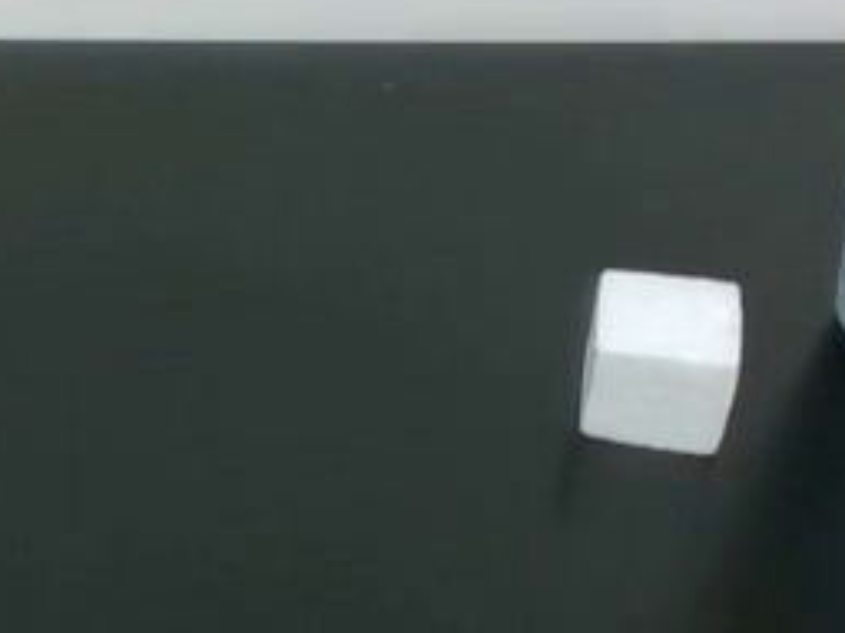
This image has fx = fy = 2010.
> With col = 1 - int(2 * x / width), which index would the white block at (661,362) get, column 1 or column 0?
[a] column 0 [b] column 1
a
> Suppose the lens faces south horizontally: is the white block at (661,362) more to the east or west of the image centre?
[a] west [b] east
a
